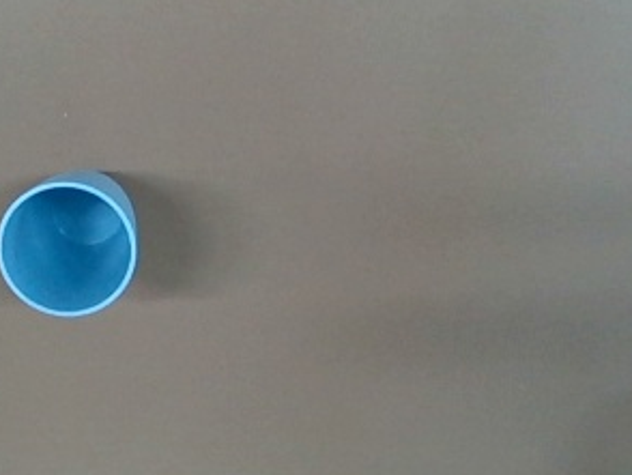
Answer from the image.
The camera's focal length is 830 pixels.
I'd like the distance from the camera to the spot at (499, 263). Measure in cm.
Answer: Measured from the camera, the spot at (499, 263) is 59.6cm away.
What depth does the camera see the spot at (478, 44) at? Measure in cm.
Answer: The spot at (478, 44) appears at a camera distance of 55.5cm.
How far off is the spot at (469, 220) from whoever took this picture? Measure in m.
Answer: The spot at (469, 220) sits 0.585m from the camera.
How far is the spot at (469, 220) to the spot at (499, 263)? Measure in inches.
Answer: The real-world distance between the spot at (469, 220) and the spot at (499, 263) is approximately 1.5in.
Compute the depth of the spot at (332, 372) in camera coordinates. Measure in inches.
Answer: The spot at (332, 372) has a depth from the camera of 23.8in.
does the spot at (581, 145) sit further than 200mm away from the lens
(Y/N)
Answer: Y
